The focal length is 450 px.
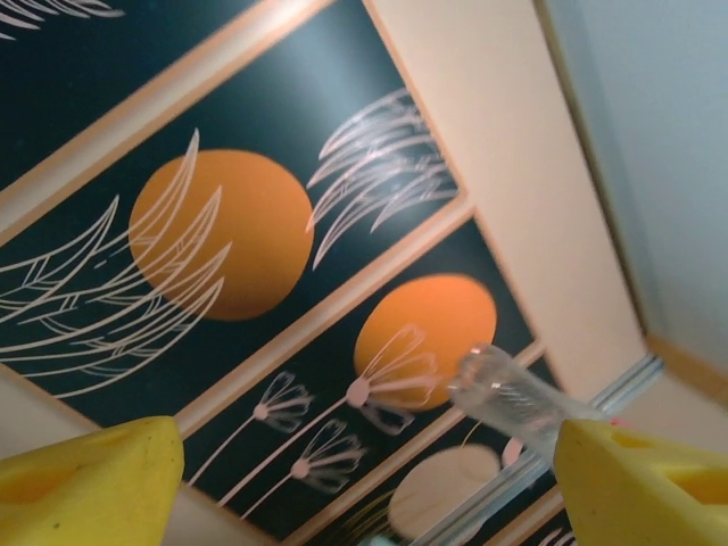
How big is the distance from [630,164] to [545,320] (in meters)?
0.300

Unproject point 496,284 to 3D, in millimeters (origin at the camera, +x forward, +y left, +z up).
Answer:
(759, -227, -16)

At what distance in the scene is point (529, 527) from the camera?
35.20 inches

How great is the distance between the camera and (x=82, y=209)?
19.99 inches

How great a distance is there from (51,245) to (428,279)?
501 mm

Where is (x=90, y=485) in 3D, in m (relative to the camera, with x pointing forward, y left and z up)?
(0.065, 0.040, -0.031)

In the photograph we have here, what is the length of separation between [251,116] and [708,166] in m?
0.606

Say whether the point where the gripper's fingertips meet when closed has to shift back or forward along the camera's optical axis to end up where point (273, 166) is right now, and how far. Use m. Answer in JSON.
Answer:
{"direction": "forward", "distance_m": 0.467}

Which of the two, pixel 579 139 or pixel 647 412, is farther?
pixel 647 412

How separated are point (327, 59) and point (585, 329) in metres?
0.694

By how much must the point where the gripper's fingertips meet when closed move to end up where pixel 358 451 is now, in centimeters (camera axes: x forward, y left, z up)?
(70.5, 0.7, -27.8)

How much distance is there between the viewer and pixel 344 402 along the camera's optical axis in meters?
0.744

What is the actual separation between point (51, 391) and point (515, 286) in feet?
2.317

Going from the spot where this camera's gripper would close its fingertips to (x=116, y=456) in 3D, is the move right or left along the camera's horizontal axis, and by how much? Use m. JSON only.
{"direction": "left", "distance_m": 0.042}

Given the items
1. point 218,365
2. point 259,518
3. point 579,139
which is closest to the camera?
point 218,365

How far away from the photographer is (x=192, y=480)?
702mm

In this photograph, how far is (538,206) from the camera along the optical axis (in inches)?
28.54

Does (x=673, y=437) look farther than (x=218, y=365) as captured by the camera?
Yes

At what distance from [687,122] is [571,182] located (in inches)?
6.86

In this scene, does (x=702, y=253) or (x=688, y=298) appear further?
(x=688, y=298)

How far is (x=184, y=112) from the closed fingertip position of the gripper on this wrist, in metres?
0.508

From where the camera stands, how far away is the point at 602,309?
2.872 ft

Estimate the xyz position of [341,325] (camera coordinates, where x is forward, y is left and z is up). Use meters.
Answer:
(0.685, 0.030, -0.076)

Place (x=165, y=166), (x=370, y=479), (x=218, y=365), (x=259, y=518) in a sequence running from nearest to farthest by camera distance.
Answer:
(x=165, y=166) < (x=218, y=365) < (x=259, y=518) < (x=370, y=479)

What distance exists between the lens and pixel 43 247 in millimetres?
509

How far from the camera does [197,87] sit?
0.500 meters

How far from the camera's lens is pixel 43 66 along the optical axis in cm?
44.8
